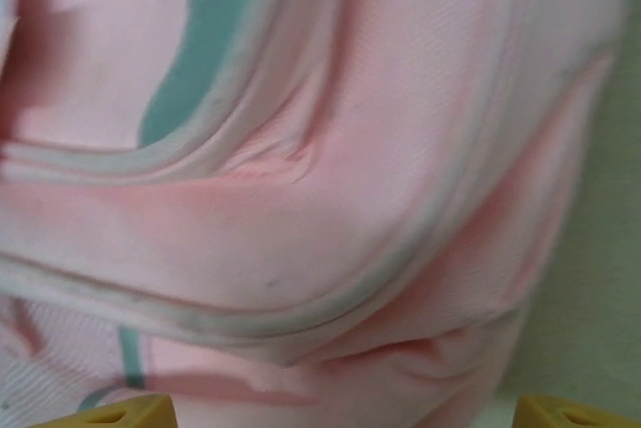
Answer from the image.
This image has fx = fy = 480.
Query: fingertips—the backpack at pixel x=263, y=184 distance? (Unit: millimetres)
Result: Approximately 54mm
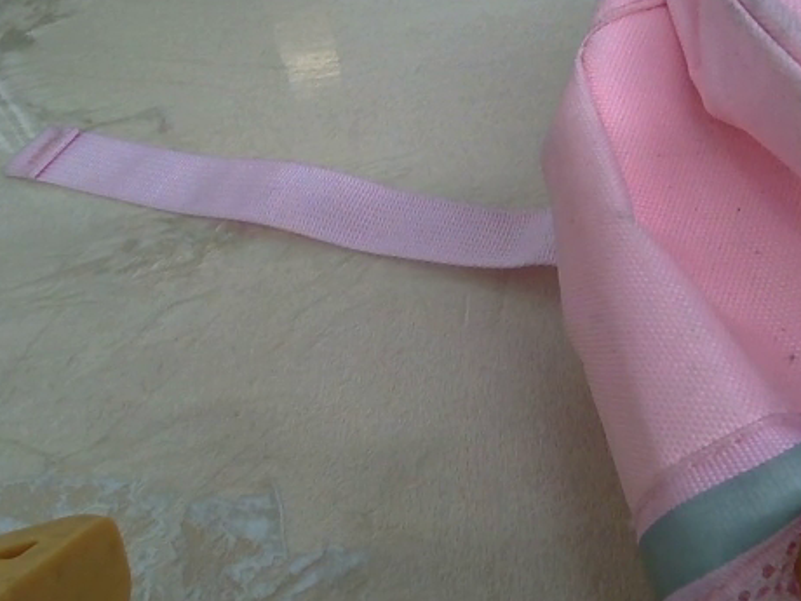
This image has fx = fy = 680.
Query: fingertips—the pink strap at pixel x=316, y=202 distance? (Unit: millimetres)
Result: Approximately 142mm
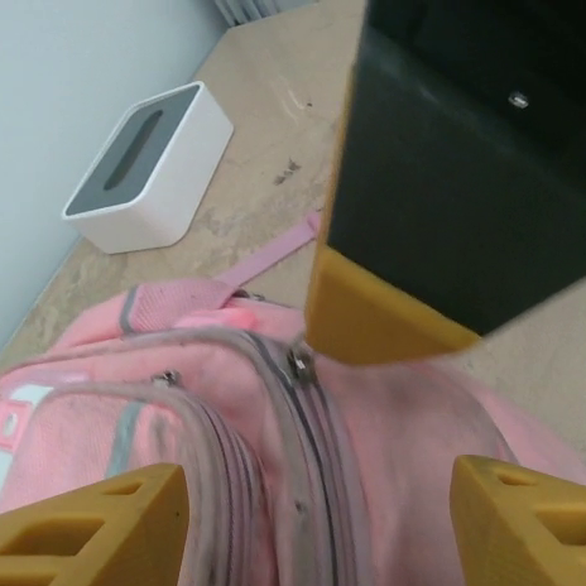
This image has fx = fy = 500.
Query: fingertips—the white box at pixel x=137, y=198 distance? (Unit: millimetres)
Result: Approximately 404mm
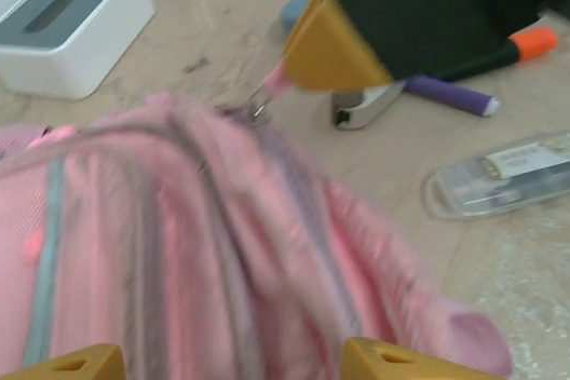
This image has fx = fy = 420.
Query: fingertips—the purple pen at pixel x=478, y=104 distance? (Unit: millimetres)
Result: Approximately 332mm
